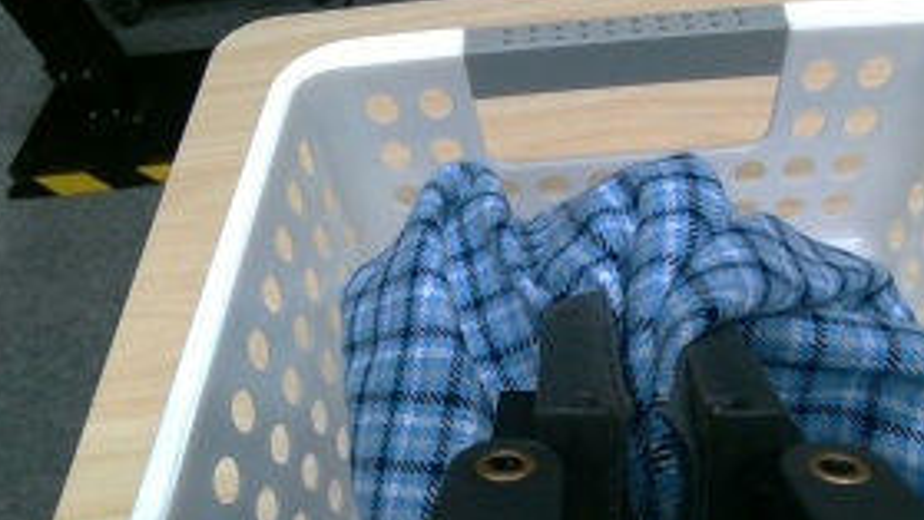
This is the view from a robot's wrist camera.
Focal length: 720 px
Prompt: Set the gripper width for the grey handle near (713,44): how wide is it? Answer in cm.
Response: 1.6 centimetres

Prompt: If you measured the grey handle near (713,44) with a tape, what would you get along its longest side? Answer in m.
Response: 0.079 metres

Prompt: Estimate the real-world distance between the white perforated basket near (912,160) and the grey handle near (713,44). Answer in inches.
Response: 2.6 inches

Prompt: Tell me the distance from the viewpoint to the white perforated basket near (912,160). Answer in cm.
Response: 19.5 centimetres

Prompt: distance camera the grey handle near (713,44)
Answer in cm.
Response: 17.5 centimetres

